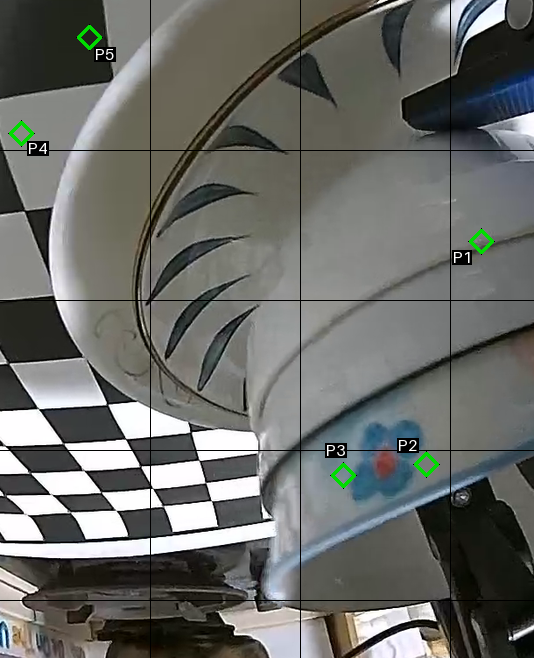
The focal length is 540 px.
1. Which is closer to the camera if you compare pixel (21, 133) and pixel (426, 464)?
Pixel (426, 464).
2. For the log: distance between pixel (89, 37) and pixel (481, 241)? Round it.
11 centimetres.
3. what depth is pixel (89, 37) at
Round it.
12 centimetres.
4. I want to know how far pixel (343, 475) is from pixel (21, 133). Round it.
13 centimetres.
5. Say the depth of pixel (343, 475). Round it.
8 centimetres.
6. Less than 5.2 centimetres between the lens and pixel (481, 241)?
No.
